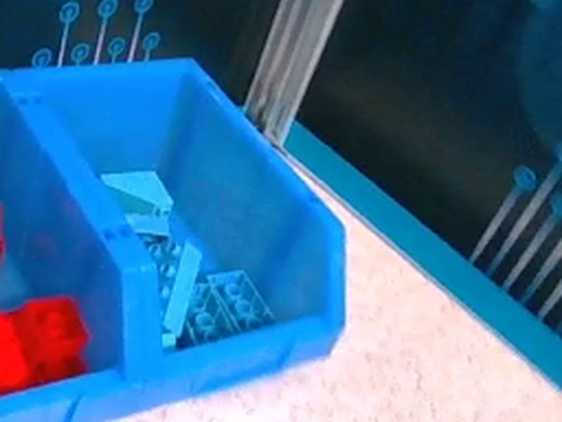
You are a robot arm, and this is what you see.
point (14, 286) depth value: 0.57 metres
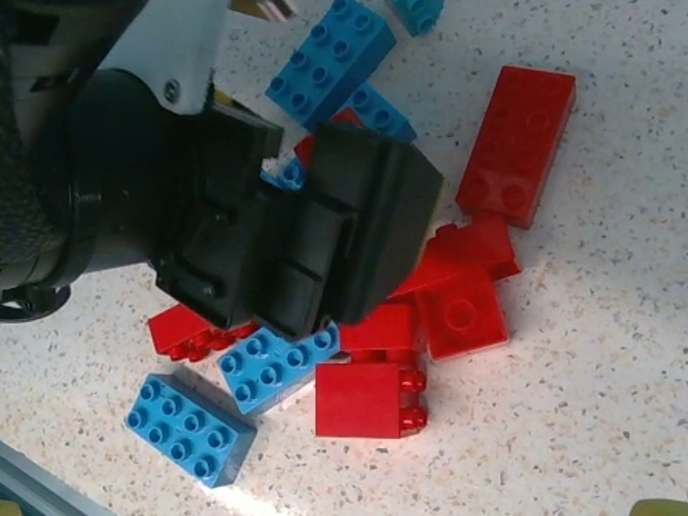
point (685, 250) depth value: 0.25 metres
